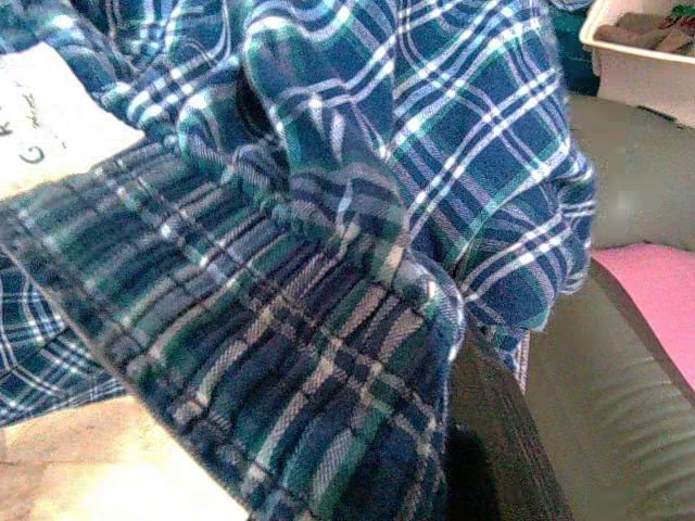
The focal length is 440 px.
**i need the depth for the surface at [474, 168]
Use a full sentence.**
The camera sees the surface at [474, 168] at a depth of 9.5 cm.

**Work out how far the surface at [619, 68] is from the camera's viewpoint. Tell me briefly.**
The surface at [619, 68] sits 85.5 cm from the camera.

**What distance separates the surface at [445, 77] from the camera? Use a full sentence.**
The surface at [445, 77] appears at a camera distance of 9.8 cm.

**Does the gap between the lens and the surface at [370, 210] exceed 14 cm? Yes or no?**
no

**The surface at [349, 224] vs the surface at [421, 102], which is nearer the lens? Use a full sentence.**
Of the surface at [349, 224] and the surface at [421, 102], the camera is closer to the surface at [349, 224].

